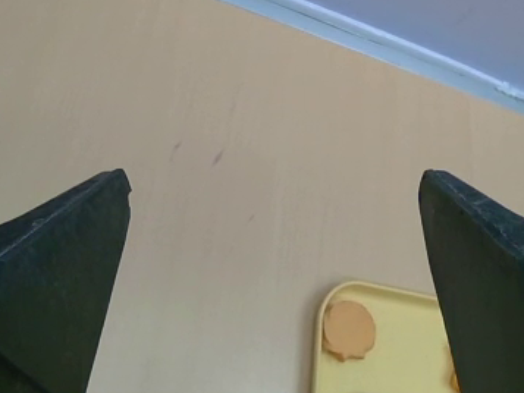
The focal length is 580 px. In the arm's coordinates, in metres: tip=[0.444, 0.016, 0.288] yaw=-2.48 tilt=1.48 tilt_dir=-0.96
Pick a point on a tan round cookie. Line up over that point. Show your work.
Tan round cookie: at (348, 330)
Where the gripper would land: (113, 361)
Offset right in the picture ≈ 0.162 m
Offset up in the picture ≈ 0.029 m
Picture right, in the arm's axes = (cos(yaw), sin(yaw)) = (cos(-2.48), sin(-2.48)) = (-0.789, -0.614)
Picture up, in the arm's axes = (-sin(yaw), cos(yaw)) = (0.614, -0.789)
Move = offset right × picture right + offset up × picture up = 0.162 × (-0.789, -0.614) + 0.029 × (0.614, -0.789) = (-0.110, -0.122) m
Target = tip + move = (0.444, 0.016) + (-0.110, -0.122) = (0.334, -0.106) m
Length of the move = √((-0.110)² + (-0.122)²) = 0.164 m
Already lined up (within 0.02 m)? 0.164 ≥ 0.02, so no
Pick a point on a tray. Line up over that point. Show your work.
Tray: at (404, 373)
Where the gripper would land: (113, 361)
Offset right in the picture ≈ 0.214 m
Offset up in the picture ≈ 0.005 m (as if seen from straight overhead; perspective puts the point's pixel below the landing spot)
Picture right, in the arm's axes = (cos(yaw), sin(yaw)) = (cos(-2.48), sin(-2.48)) = (-0.789, -0.614)
Picture up, in the arm's axes = (-sin(yaw), cos(yaw)) = (0.614, -0.789)
Move = offset right × picture right + offset up × picture up = 0.214 × (-0.789, -0.614) + 0.005 × (0.614, -0.789) = (-0.166, -0.135) m
Target = tip + move = (0.444, 0.016) + (-0.166, -0.135) = (0.278, -0.119) m
Length of the move = √((-0.166)² + (-0.135)²) = 0.214 m
Already lined up (within 0.02 m)? 0.214 ≥ 0.02, so no
